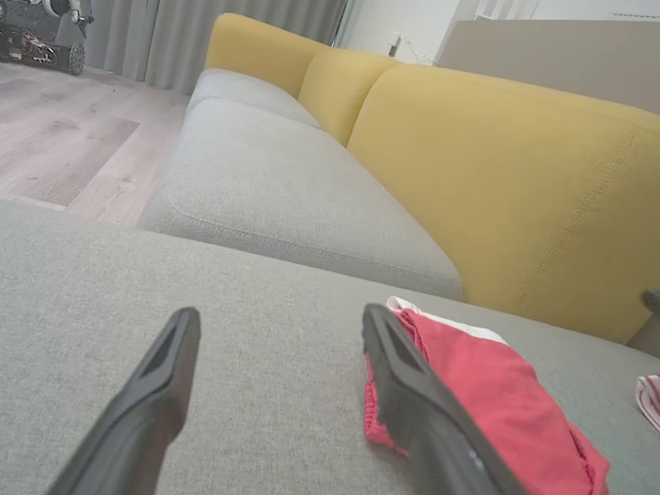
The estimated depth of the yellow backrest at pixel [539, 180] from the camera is 73.8 cm.
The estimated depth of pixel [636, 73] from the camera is 100.4 cm.
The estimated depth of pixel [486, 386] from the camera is 28.4 cm.
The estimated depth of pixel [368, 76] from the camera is 168.9 cm.
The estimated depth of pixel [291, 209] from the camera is 68.6 cm.
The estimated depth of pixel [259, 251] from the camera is 61.7 cm.
